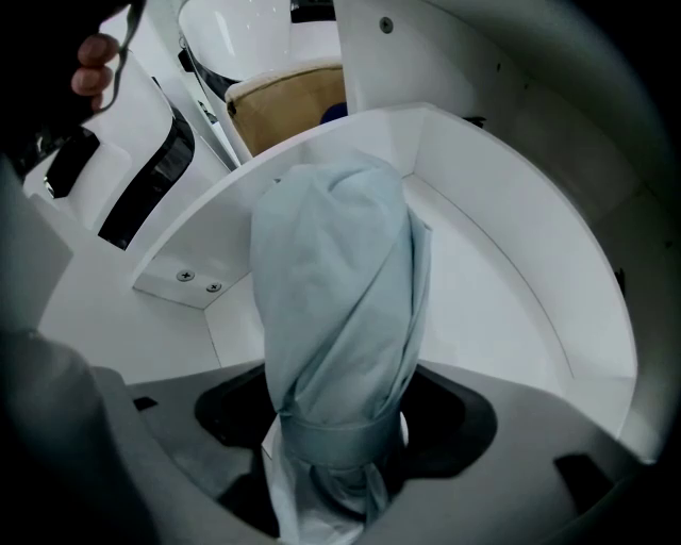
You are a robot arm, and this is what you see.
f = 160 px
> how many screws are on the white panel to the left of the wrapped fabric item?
two screws
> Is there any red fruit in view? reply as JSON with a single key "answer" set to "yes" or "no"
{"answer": "no"}
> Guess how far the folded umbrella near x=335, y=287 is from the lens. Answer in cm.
7.0
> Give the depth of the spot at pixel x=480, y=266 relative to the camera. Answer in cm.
11.8
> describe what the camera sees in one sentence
A bundled pale blue fabric item that looks like a folded umbrella is held in front of a white curved bin or tray, with white and black equipment and a few fingertips visible at the upper left.
